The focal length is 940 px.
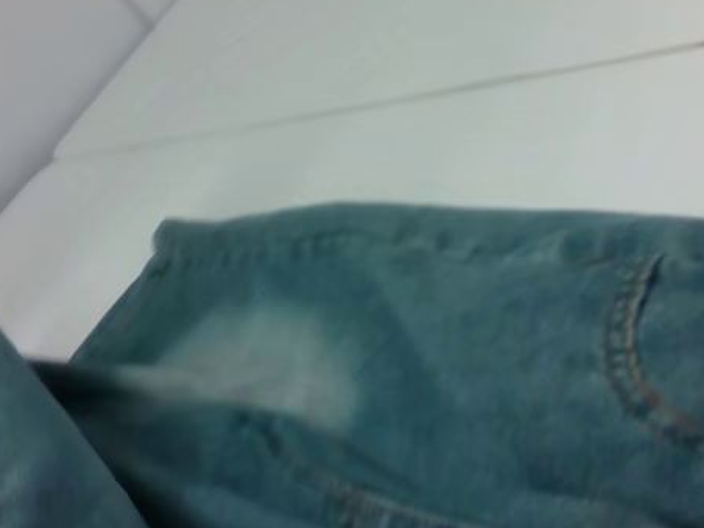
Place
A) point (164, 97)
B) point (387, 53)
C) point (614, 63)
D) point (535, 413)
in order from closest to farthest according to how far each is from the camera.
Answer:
point (535, 413)
point (614, 63)
point (387, 53)
point (164, 97)

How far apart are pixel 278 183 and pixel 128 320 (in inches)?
5.22

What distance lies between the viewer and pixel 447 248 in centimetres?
45.1

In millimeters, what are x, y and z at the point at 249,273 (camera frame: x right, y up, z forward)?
(-59, -5, 540)

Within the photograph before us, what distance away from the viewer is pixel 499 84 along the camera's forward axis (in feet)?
1.757

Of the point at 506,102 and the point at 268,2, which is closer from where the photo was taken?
the point at 506,102

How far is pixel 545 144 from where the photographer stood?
469mm

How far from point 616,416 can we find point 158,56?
796 mm

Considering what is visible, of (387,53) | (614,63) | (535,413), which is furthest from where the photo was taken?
(387,53)

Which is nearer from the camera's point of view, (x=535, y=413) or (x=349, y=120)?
(x=535, y=413)

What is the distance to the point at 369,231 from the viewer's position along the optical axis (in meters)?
0.494

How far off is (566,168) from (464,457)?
0.526ft

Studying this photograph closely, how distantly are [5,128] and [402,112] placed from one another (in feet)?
1.767

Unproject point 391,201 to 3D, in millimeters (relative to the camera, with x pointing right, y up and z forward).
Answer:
(22, 34, 521)

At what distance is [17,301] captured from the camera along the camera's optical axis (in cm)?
77.2

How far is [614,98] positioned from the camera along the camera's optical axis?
46.0 cm

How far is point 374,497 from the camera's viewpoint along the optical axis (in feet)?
1.195

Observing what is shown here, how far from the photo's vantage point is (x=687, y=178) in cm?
39.3

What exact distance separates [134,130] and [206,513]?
54.9 centimetres

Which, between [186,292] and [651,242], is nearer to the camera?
[651,242]

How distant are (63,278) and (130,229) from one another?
0.231 ft

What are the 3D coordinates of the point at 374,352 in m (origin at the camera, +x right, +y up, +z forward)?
(0.010, -0.040, 0.425)

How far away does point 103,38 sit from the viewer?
102.3cm
